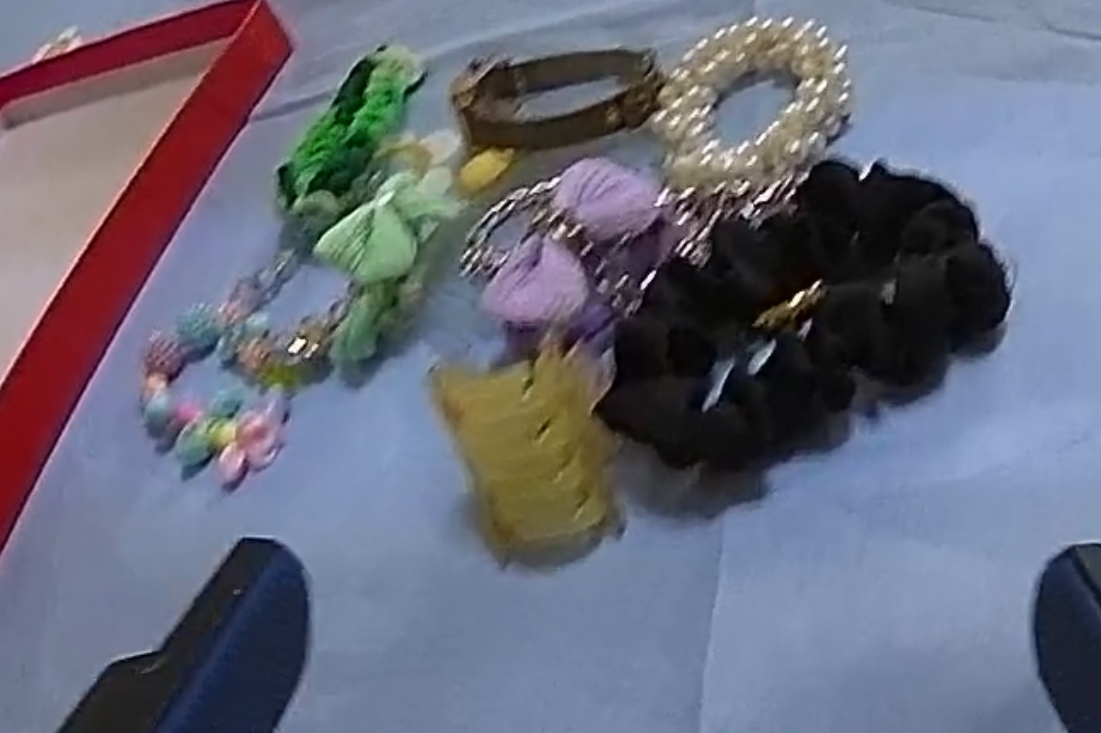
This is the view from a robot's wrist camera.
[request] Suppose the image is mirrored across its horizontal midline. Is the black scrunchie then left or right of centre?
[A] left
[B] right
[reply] B
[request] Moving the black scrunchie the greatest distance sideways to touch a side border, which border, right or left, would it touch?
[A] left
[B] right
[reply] A
